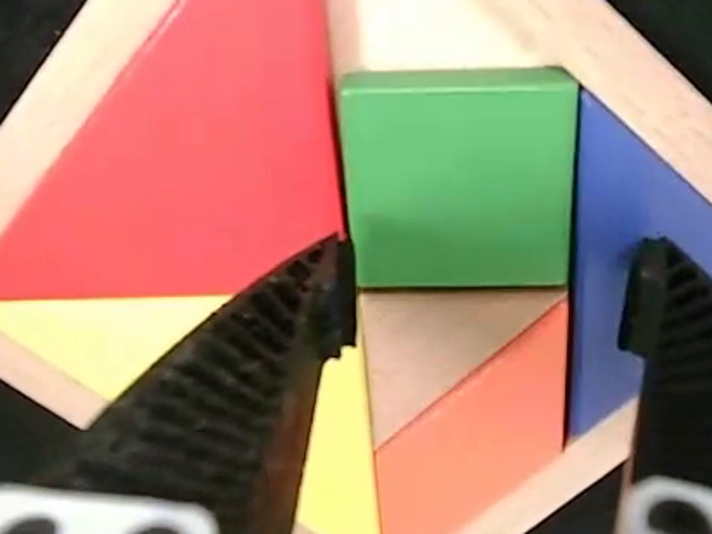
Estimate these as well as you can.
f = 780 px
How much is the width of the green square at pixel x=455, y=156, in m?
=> 0.035 m
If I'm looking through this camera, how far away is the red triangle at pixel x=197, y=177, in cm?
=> 12.6 cm
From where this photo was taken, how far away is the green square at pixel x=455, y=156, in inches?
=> 4.7 in
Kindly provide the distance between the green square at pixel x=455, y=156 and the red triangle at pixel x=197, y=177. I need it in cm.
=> 4.2 cm
